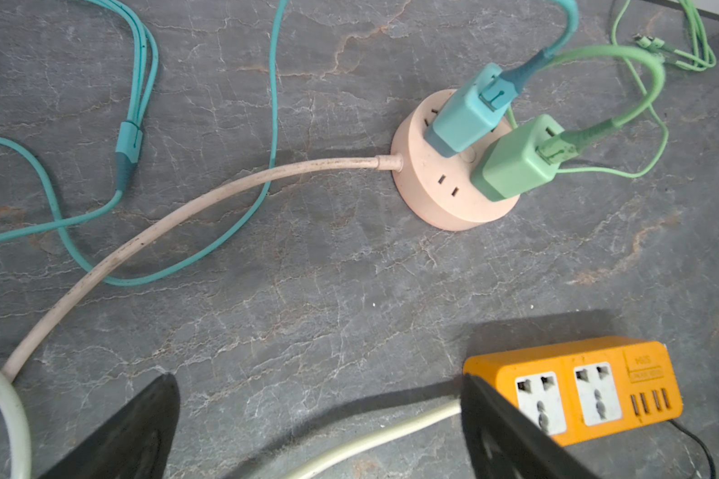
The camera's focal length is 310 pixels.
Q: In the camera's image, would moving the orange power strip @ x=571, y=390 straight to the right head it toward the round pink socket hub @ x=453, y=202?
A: no
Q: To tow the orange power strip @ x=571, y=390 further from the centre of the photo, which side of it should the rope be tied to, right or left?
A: right
